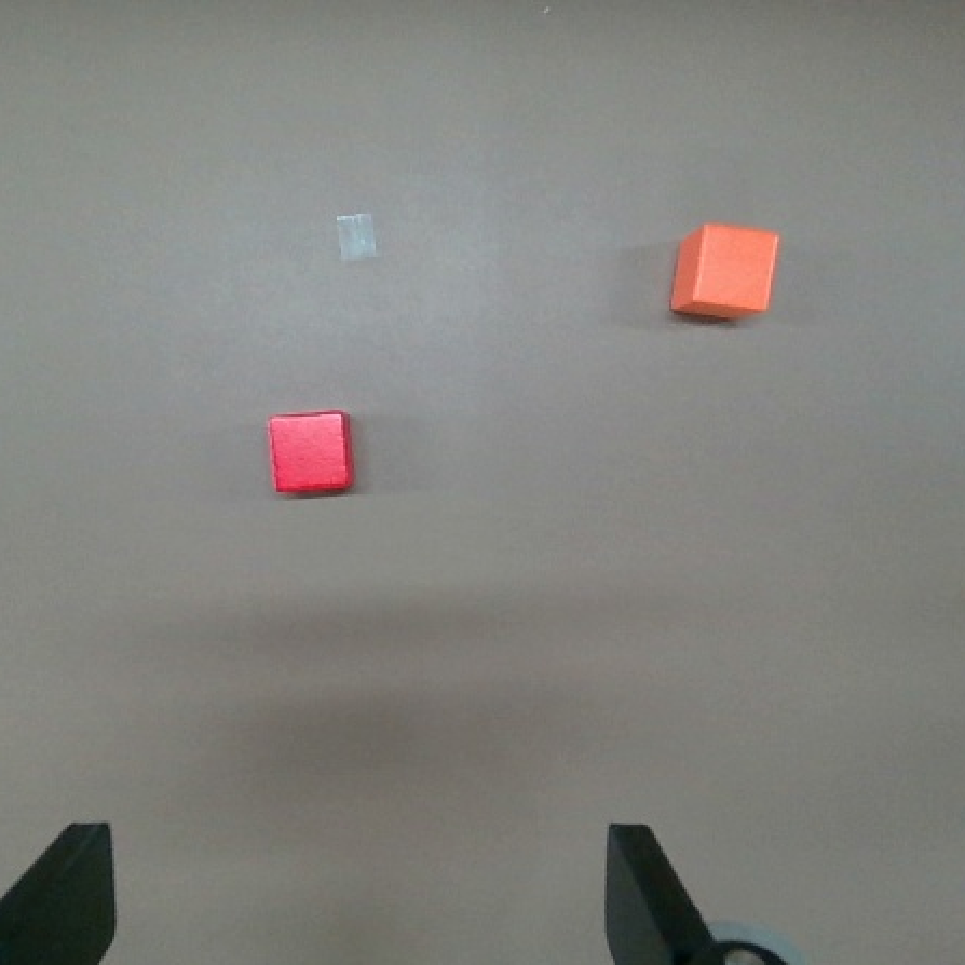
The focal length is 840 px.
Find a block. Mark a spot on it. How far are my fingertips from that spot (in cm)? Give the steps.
Where the fingertips would meet: pixel (362, 843), depth: about 16.4 cm
Block: pixel (726, 264), depth: about 53.1 cm
Ahead = object depth - fingertip depth = 53.1 - 16.4 = 36.7 cm
Right of the fingertips: about 20.9 cm
Down from the fingertips: about -23.0 cm
Total distance = sqrt(ahead^2 + right^2 + down^2) = sqrt(36.7^2 + 20.9^2 + (-23.0)^2) = 48.1 cm
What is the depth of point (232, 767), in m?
0.617
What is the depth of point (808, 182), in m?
0.569
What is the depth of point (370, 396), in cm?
58.4
